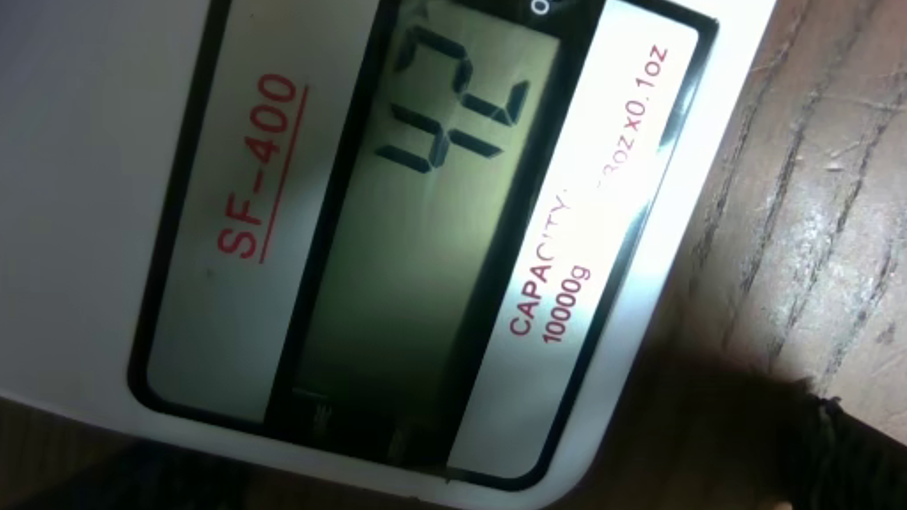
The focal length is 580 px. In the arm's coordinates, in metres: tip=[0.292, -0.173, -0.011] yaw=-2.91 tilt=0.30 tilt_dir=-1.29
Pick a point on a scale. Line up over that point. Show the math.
Scale: pixel (339, 133)
Where the gripper would land: (516, 441)
Offset right in the picture ≈ -0.021 m
Offset up in the picture ≈ 0.049 m
Picture right, in the arm's axes = (cos(yaw), sin(yaw)) = (cos(-2.91), sin(-2.91)) = (-0.973, -0.230)
Picture up, in the arm's axes = (-sin(yaw), cos(yaw)) = (0.230, -0.973)
Move = offset right × picture right + offset up × picture up = -0.021 × (-0.973, -0.230) + 0.049 × (0.230, -0.973) = (0.032, -0.043) m
New position = tip + move = (0.292, -0.173) + (0.032, -0.043) = (0.324, -0.216) m
Length of the move = √(0.032² + (-0.043)²) = 0.054 m
Already lined up (within 0.02 m)? 0.054 ≥ 0.02, so no
